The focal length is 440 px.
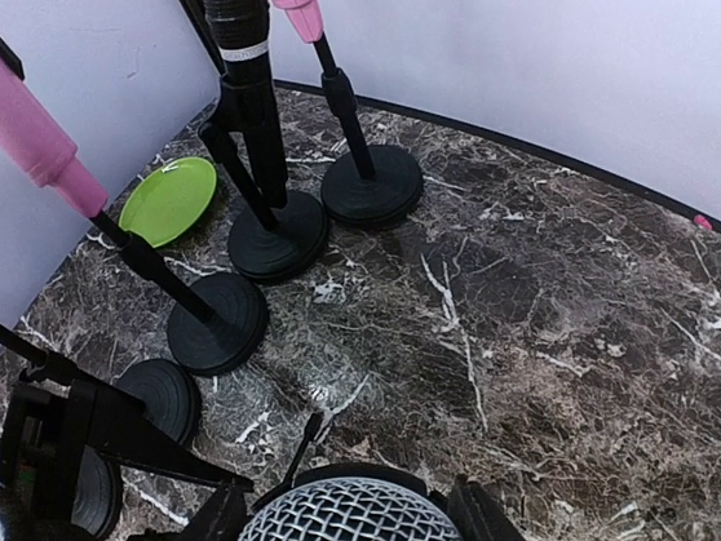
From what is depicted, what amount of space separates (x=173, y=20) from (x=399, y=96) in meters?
0.390

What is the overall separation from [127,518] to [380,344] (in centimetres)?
29.4

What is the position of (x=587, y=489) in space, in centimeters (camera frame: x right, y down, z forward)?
(16.8, 16.0, 26.9)

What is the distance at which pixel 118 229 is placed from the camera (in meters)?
0.287

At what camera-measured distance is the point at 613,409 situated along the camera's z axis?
294 mm

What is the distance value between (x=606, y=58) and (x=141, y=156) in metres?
0.662

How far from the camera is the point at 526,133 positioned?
46.6cm

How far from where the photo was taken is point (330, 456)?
33.0 cm

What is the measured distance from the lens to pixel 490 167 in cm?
44.7

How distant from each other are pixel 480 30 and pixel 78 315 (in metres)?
0.571

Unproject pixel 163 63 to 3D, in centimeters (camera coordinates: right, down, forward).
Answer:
(-31.2, -33.4, 60.9)

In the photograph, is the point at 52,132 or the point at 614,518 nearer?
the point at 52,132

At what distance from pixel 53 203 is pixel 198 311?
1.240 ft

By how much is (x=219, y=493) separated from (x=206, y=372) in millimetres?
330

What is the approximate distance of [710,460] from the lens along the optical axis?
24.8cm

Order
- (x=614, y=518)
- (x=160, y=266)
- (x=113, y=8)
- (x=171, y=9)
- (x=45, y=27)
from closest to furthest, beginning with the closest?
(x=614, y=518) → (x=160, y=266) → (x=45, y=27) → (x=113, y=8) → (x=171, y=9)

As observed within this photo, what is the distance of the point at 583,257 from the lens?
36.7 cm

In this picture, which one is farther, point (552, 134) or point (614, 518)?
point (552, 134)

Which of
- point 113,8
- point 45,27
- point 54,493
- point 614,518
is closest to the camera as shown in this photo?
point 54,493

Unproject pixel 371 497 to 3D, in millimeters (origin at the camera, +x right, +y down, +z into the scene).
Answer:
(2, 42, 75)

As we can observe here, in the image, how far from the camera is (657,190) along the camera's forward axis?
39.9cm

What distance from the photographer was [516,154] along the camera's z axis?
449 millimetres
